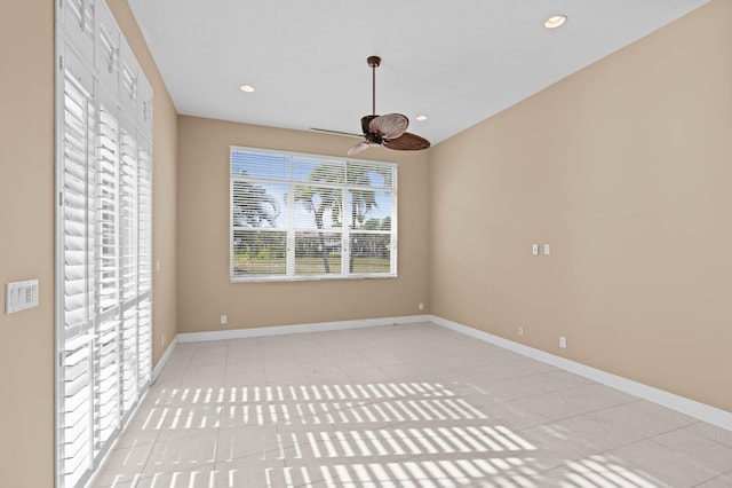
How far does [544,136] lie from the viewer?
4227 millimetres

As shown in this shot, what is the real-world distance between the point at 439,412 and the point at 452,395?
382mm

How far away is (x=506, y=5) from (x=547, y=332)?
3.28 metres

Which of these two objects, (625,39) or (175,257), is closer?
(625,39)

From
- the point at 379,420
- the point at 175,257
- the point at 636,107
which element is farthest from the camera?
the point at 175,257

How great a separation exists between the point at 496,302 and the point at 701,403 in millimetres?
2349

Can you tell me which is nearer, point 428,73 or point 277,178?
point 428,73

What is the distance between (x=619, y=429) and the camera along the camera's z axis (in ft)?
8.66

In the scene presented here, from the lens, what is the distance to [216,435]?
2.52 metres

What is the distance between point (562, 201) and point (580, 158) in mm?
467

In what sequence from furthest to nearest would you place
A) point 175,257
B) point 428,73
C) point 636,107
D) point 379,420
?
point 175,257
point 428,73
point 636,107
point 379,420

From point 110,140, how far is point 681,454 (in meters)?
4.02

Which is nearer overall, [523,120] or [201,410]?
[201,410]

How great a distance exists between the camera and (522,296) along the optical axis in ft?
14.9

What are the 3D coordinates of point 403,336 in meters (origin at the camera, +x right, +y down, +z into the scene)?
(0.54, 1.34, 5.41)

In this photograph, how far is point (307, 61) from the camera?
3619mm

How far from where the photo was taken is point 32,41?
1.47m

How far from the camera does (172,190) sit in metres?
4.60

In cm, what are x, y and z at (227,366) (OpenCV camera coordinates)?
(-151, 132, 404)

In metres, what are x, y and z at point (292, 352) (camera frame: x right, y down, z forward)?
(-0.91, 1.33, 4.57)

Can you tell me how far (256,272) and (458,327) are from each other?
3146 millimetres

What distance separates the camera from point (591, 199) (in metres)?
3.67

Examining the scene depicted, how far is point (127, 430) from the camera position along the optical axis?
257cm
